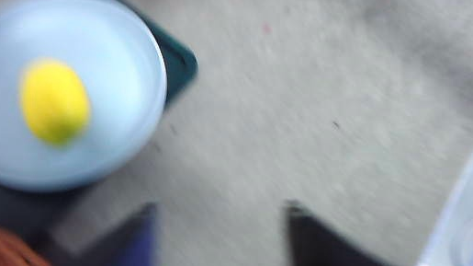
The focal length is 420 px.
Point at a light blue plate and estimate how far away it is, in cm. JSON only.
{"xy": [78, 27], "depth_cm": 45.0}
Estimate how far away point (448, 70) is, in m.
0.47
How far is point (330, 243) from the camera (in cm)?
10.0
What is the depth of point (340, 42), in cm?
47.2
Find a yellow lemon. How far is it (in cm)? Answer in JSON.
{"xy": [53, 96], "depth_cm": 35.7}
